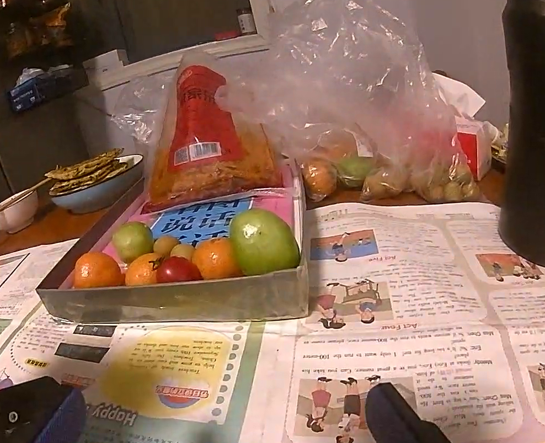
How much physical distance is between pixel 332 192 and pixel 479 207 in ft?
0.602

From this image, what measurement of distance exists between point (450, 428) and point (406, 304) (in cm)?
10.1

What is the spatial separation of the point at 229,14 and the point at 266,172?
1.197 metres

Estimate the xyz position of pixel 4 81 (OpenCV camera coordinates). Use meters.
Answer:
(-0.869, -0.543, 0.819)

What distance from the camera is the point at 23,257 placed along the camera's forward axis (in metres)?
0.400

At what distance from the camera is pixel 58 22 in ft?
3.139

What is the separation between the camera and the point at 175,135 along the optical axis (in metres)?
0.438

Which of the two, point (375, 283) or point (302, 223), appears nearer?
point (375, 283)

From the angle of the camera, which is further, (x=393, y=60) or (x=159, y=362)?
(x=393, y=60)

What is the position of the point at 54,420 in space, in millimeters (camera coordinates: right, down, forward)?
(-60, 53, 67)

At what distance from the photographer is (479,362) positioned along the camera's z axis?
169 mm

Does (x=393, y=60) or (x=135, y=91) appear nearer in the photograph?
(x=393, y=60)

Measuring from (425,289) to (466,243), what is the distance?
97 millimetres

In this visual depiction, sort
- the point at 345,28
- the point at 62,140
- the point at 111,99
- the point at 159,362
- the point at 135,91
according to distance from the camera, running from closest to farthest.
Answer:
the point at 159,362
the point at 345,28
the point at 135,91
the point at 62,140
the point at 111,99

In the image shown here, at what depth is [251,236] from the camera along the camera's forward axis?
216 mm

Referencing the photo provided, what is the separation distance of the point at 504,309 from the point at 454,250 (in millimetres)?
86

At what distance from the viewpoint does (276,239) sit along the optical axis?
0.707 ft

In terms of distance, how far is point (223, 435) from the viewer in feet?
0.498

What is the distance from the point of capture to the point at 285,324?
22.6cm

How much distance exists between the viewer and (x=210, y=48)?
127.3cm

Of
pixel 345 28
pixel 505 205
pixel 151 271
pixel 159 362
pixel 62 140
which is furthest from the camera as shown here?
pixel 62 140

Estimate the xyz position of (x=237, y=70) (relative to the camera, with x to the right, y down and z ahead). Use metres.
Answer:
(-0.043, -0.216, 0.447)

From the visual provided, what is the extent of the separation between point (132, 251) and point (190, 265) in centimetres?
8.6
